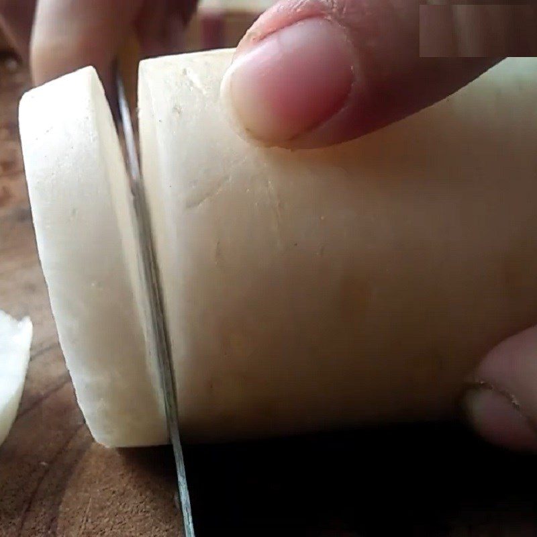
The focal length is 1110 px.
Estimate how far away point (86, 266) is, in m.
0.16
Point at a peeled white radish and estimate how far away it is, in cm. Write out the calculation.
Position in the image: (89, 255)
Endpoints: (57, 80), (127, 443)
Size in the image = √((127 − 57)² + (443 − 80)²) = 370 px
Physical size ≈ 5.4 cm
Depth = focal length × physical size ÷ size in the image = 1110 × 5.4 ÷ 370 = 16.2 cm
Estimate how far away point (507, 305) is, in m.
0.17
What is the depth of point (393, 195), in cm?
16.0
